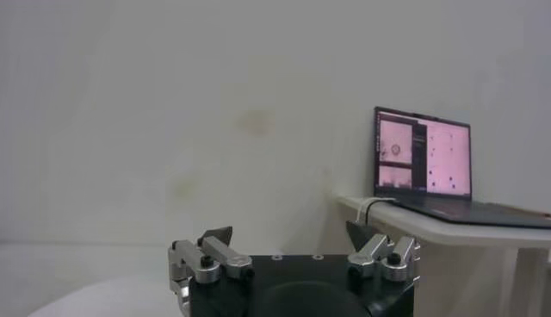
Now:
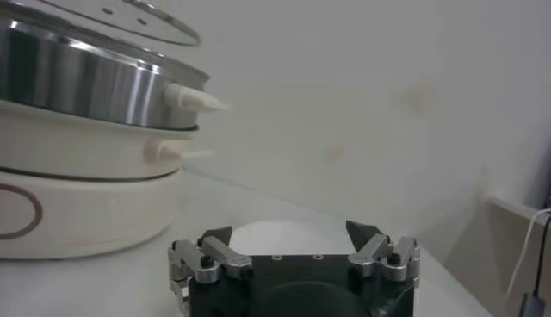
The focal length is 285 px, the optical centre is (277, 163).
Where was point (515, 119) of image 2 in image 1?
[339, 126]
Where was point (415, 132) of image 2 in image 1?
[260, 151]
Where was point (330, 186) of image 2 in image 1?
[189, 220]
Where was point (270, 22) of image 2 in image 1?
[88, 62]
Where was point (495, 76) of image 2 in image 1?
[316, 92]
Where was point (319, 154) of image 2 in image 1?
[171, 190]
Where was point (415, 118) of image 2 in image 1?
[257, 138]
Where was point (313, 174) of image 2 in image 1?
[169, 211]
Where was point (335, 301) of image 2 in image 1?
on the gripper
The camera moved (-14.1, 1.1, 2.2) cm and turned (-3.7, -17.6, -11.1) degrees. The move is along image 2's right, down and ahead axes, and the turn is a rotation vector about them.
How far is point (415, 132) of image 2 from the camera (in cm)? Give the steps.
In image 1: (260, 151)
Lens distortion: small
Without the rotation = (260, 151) rotated by (3.7, 17.6, 11.1) degrees = (353, 137)
Parallax in x = 353 - 415 = -62 px
Pixels from centre = 353 - 277 = 76 px
Depth = (focal length · move right - pixels from centre · move ahead) / parallax = (285 · (-14.1) - 76 · 2.2) / (-62) = (-4018.5 - 167.2) / (-62) = -4185.7 / (-62) = 67.5 cm
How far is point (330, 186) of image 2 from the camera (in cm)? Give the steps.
In image 1: (189, 220)
Lens distortion: small
Without the rotation = (189, 220) rotated by (3.7, 17.6, 11.1) degrees = (272, 190)
Parallax in x = 272 - 330 = -58 px
Pixels from centre = 272 - 277 = -5 px
Depth = (focal length · move right - pixels from centre · move ahead) / parallax = (285 · (-14.1) - (-5) · 2.2) / (-58) = (-4018.5 - (-11)) / (-58) = -4007.5 / (-58) = 69.1 cm
